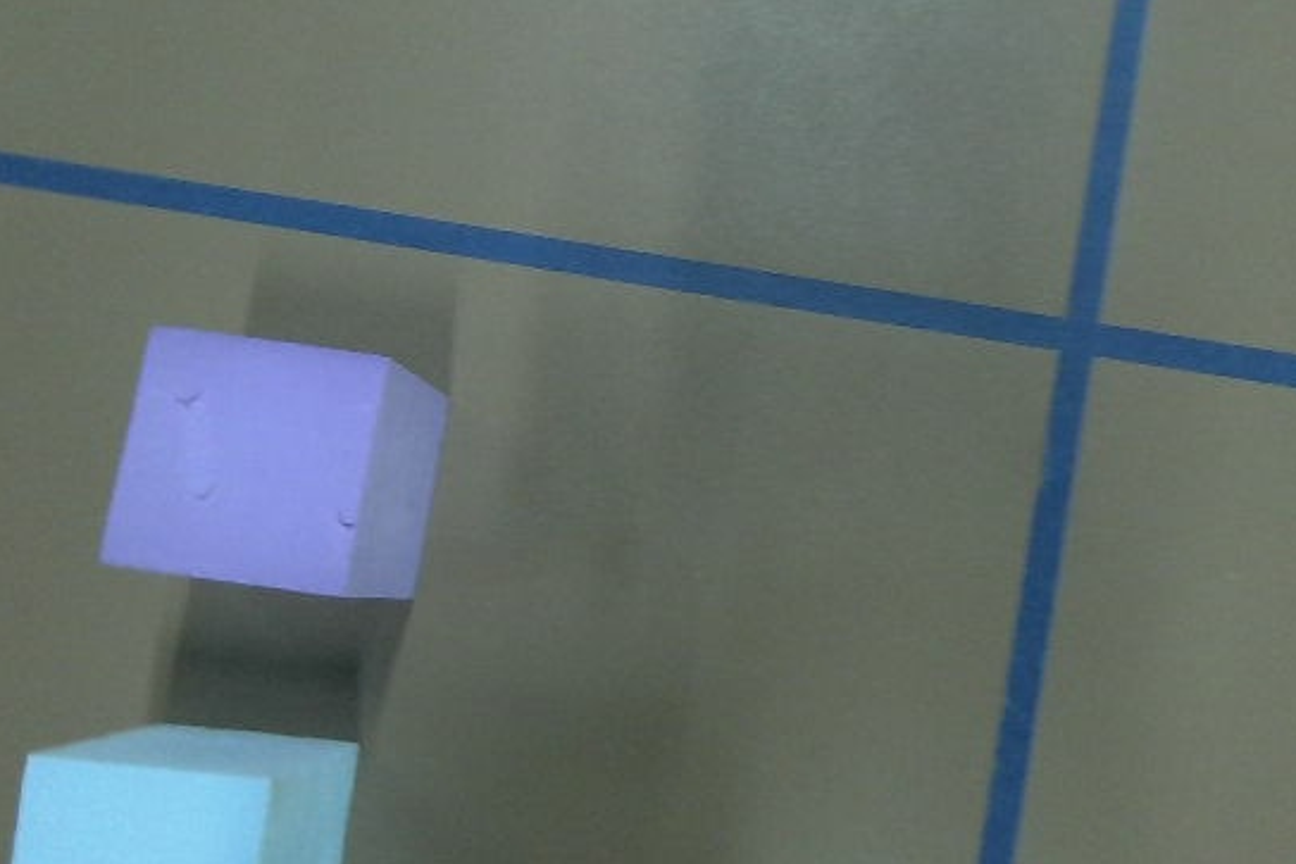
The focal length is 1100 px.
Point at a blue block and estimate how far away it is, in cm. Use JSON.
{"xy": [179, 853], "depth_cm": 24.8}
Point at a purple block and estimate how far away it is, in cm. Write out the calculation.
Position in the image: (279, 460)
Endpoints: (124, 443), (433, 487)
Apparent span = sqrt((433 - 124)^2 + (487 - 443)^2) = 312 px
Actual span ≈ 8.3 cm
Depth = focal length * actual span / apparent span = 1100 * 8.3 / 312 = 29.3 cm
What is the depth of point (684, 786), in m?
0.323
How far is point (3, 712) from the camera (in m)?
0.329
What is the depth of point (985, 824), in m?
0.320
